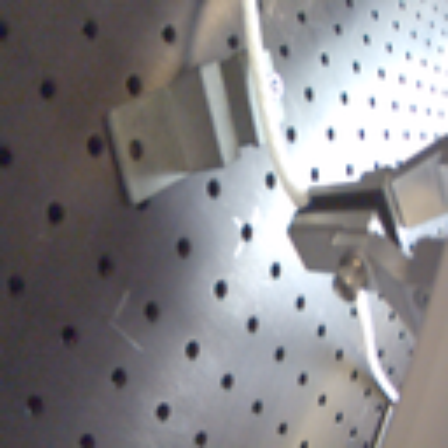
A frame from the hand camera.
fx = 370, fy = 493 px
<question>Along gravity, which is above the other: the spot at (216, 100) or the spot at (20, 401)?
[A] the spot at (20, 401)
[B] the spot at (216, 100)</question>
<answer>B</answer>
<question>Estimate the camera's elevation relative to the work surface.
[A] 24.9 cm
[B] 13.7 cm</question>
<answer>B</answer>
